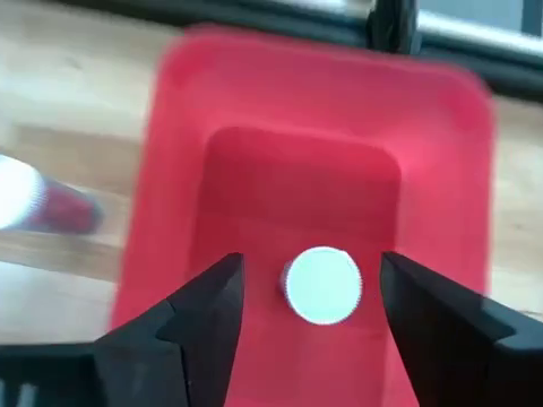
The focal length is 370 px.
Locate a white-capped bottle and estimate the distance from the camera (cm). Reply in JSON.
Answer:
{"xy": [322, 285], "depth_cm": 12.6}

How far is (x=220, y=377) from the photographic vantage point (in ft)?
0.26

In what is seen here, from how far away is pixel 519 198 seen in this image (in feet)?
0.68

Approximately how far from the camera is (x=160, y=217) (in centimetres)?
16.2

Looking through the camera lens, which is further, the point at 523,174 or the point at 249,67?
the point at 523,174

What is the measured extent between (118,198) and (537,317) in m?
0.24

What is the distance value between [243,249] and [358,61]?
0.11m

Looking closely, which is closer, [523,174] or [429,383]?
[429,383]

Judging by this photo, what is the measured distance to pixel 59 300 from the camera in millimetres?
187

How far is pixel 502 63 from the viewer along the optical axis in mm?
210

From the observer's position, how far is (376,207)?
0.20m

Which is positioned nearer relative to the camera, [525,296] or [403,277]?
[403,277]

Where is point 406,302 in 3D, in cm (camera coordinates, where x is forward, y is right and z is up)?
(8.6, 3.2, -2.3)

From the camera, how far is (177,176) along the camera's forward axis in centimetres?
17.4

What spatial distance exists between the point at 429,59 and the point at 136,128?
17.1cm

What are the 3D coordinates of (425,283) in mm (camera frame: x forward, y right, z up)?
(80, 34, -18)

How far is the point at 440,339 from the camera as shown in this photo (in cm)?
7.1
